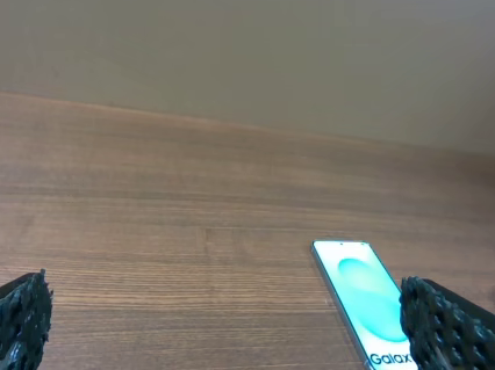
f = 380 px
Q1. Does reaching the phone mean moving the hand left or right?
A1. right

Q2. How deep is the phone relative to the fingertips, in the gripper's pointing direction, in inches?
A2. 7.6 inches

